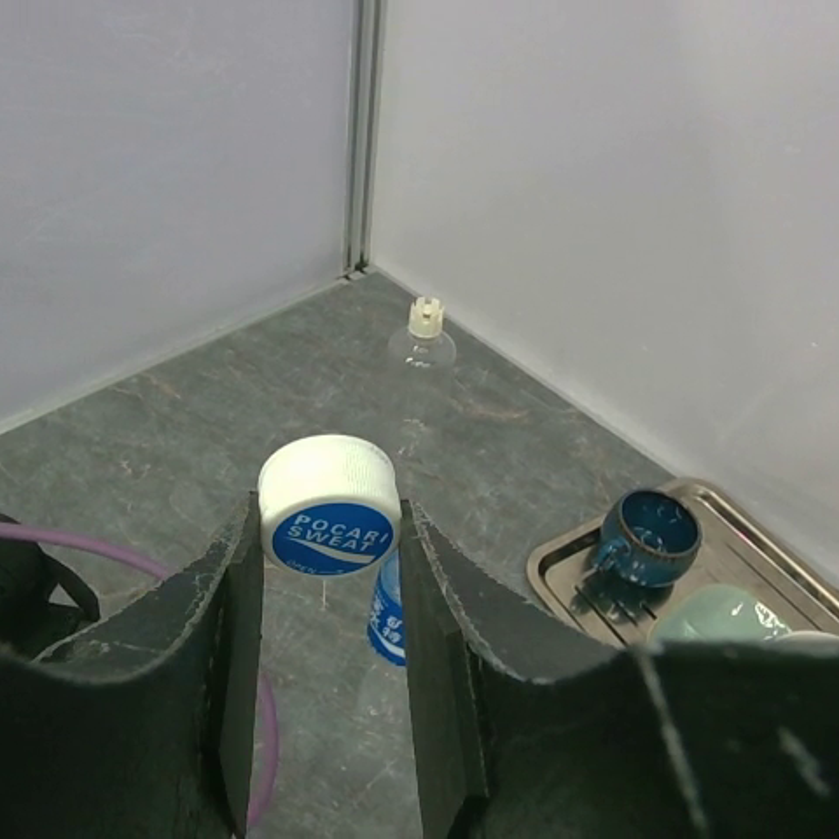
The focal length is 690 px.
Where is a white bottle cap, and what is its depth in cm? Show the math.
Position in the image: (329, 488)
Opposite edges: (259, 505), (399, 505)
Apparent span = 399 - 259 = 140 px
True span ≈ 2.7 cm
Distance = focal length · true span / apparent span = 690 · 2.7 / 140 = 13.3 cm
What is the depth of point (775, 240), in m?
0.61
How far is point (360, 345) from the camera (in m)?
0.91
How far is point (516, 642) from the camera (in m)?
0.07
